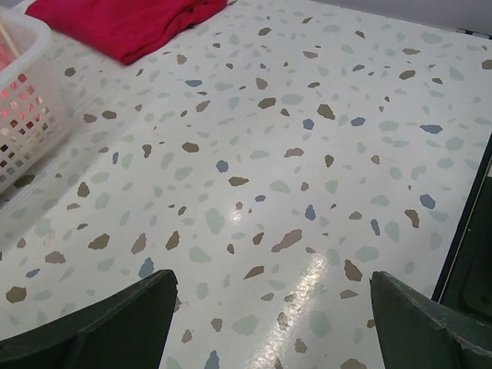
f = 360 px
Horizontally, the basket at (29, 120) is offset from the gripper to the left.
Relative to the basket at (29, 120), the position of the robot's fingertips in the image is lower.
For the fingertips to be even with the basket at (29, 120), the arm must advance 22.0 cm.
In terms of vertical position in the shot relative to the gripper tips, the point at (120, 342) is further down.
